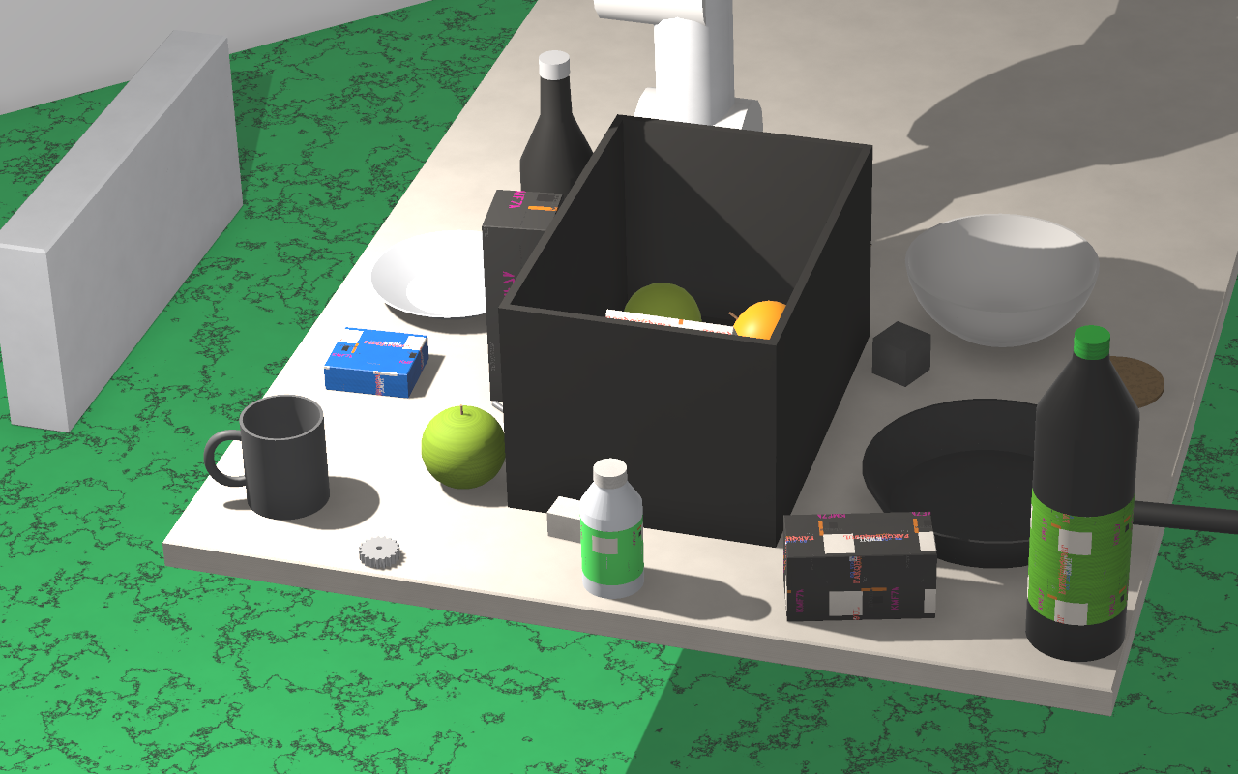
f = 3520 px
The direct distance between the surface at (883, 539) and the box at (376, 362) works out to 2.0 feet.
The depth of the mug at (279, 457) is 10.7 feet.
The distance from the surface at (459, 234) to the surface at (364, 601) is 3.0 feet.
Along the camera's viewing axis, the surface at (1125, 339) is 11.6 feet out.
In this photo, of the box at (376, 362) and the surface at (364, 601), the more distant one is the surface at (364, 601).
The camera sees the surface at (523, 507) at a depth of 10.9 feet.
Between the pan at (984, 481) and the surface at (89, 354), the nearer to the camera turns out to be the pan at (984, 481).
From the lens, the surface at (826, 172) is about 11.3 feet away.
